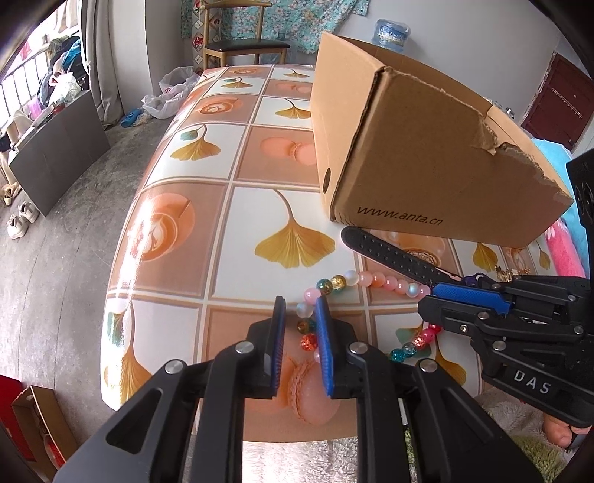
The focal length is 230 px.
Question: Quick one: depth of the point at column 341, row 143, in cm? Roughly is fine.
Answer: Depth: 12 cm.

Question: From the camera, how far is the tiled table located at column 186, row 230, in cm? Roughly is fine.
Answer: Around 14 cm.

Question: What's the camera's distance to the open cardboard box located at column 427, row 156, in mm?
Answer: Its depth is about 100 mm.

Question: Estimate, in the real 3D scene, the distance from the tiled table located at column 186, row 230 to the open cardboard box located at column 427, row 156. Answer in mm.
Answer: Looks like 153 mm.

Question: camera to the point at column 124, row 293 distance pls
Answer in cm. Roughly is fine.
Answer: The depth is 11 cm.

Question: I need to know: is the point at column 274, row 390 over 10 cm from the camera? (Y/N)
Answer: N

